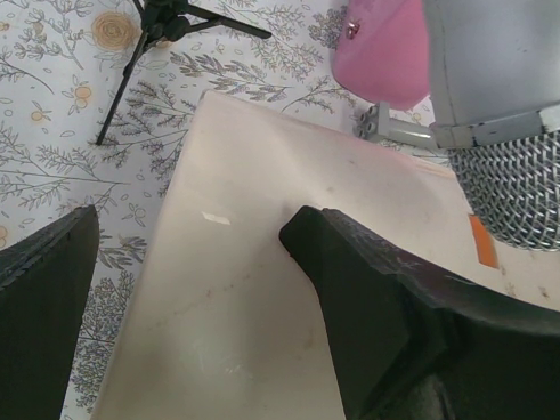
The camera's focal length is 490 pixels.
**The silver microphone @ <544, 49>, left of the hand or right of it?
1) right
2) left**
1)

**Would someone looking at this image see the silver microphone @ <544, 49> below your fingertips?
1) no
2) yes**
1)

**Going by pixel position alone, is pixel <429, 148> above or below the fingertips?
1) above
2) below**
1)

